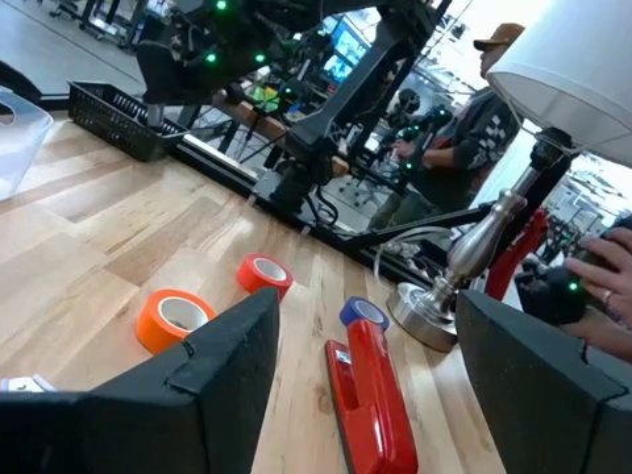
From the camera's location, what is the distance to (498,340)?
83 mm

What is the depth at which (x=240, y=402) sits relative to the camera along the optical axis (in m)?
0.076

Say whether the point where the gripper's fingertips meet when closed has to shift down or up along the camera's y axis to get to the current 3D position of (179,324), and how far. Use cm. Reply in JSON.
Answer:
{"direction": "down", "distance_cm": 5.5}

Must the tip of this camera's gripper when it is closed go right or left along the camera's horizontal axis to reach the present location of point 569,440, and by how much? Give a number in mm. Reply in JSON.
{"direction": "right", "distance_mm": 25}

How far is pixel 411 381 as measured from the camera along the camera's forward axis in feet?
1.718

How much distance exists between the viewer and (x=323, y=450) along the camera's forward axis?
0.346 m

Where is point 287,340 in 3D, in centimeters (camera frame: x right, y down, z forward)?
(-3.0, 11.1, 45.7)

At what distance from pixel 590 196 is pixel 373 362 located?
164.86 inches

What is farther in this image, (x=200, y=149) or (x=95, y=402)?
(x=200, y=149)

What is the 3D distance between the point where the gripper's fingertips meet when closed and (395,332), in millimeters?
542

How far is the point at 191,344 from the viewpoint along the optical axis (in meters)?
0.074

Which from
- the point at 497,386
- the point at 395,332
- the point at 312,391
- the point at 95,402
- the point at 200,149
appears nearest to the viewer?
the point at 95,402

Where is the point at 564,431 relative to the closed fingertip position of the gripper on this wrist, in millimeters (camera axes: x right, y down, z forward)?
(25, 10, -45)

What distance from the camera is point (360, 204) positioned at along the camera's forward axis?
3119 millimetres

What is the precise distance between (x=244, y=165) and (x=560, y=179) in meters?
0.562

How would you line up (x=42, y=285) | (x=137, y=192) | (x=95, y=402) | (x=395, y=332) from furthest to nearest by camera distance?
(x=395, y=332) > (x=137, y=192) > (x=42, y=285) > (x=95, y=402)

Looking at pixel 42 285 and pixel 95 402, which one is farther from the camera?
pixel 42 285

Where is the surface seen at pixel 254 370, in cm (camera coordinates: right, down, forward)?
(-1.2, 2.6, 8.4)

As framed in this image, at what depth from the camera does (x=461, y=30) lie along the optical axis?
380.5 centimetres

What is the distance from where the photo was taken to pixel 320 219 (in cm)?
79.4

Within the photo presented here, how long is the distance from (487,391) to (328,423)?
32.0 cm

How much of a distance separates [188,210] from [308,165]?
0.224 metres

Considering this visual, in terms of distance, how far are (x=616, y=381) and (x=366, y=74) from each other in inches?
27.78

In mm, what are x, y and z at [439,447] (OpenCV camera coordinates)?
(128, 218, 435)

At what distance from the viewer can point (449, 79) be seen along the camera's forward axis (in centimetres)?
377.5

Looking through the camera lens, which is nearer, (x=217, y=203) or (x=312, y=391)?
(x=312, y=391)

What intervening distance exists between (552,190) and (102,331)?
2.000ft
